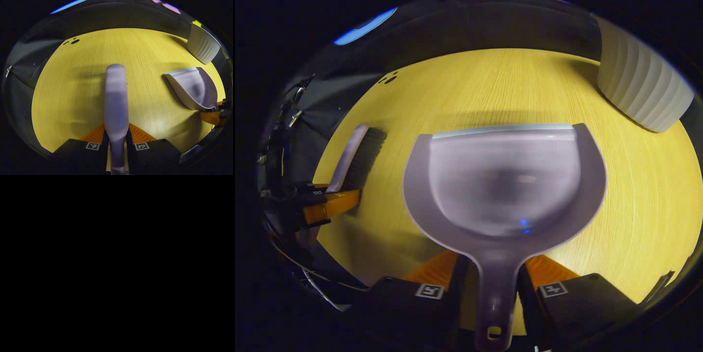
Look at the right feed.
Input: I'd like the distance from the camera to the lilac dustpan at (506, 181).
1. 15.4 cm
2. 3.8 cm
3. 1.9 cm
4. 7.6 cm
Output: 1. 15.4 cm
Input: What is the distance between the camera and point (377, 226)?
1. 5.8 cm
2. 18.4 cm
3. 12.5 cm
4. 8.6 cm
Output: 2. 18.4 cm
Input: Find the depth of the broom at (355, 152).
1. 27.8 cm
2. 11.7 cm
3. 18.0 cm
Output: 3. 18.0 cm
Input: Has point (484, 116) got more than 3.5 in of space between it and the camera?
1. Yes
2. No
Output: 1. Yes
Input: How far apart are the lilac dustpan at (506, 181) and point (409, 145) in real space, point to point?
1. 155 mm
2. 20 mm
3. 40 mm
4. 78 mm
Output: 1. 155 mm
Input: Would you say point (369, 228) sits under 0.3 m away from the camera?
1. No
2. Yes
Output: 2. Yes
